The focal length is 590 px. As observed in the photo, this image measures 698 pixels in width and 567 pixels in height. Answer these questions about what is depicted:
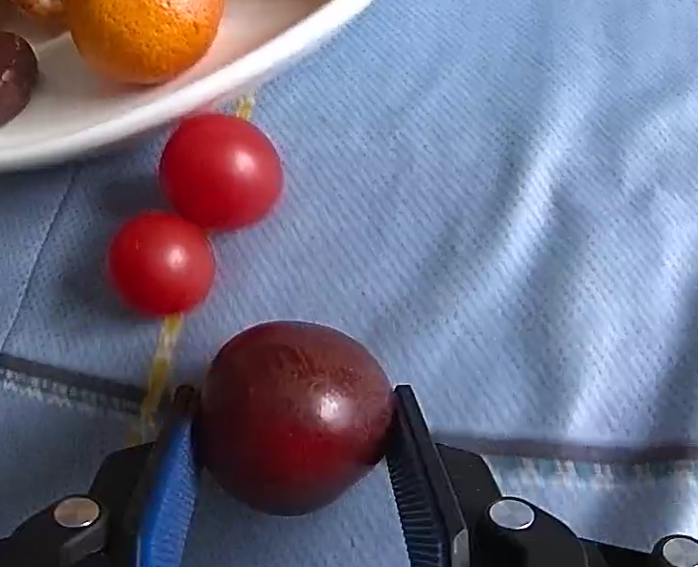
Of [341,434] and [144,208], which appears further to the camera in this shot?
[144,208]

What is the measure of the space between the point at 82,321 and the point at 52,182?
0.173 ft

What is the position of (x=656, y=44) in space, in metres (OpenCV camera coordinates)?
(0.102, -0.076, 0.163)

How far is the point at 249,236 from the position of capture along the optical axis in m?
0.15

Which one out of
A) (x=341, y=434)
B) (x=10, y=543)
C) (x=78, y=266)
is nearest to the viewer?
(x=10, y=543)

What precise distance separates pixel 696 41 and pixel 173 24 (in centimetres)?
16.7

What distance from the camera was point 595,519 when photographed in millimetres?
116

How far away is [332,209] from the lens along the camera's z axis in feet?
0.51

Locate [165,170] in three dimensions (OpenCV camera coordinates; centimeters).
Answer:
(-4.5, -2.8, 13.9)

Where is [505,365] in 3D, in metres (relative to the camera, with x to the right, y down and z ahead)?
(0.037, 0.019, 0.133)

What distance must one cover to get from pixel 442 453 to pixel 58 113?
0.16m

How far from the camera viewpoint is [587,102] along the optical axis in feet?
0.52

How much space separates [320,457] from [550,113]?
11.4 cm

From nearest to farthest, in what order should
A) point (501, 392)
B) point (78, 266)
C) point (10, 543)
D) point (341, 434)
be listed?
point (10, 543) → point (341, 434) → point (501, 392) → point (78, 266)

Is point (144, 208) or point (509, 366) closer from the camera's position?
point (509, 366)

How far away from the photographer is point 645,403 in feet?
0.41

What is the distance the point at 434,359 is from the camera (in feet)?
0.45

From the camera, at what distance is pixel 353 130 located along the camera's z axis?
16.4cm

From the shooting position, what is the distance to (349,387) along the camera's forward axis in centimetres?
10.5

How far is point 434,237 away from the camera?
149 mm

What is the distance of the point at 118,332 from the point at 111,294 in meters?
0.01

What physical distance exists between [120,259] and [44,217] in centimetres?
5.6

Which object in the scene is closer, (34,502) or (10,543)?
(10,543)
